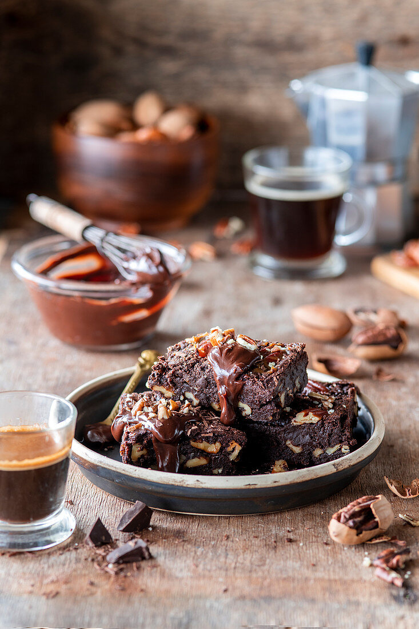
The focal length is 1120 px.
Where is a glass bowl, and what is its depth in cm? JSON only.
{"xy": [98, 299], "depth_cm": 84.1}
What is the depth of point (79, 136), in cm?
108.7
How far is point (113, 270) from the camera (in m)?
0.898
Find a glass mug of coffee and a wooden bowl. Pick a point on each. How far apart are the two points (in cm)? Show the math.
Glass mug of coffee: at (302, 211), depth ~ 99.5 cm
Wooden bowl: at (136, 176), depth ~ 108.8 cm
Offset in the image plane ~ 15.9 cm
Depth offset = 108.8 - 99.5 = 9.3 cm
Straight-line distance = sqrt(offset in the image plane**2 + depth offset**2) = sqrt(15.9**2 + 9.3**2) = 18.4 cm
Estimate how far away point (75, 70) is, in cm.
124.7
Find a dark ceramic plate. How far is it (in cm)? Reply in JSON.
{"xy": [213, 486], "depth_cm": 64.4}
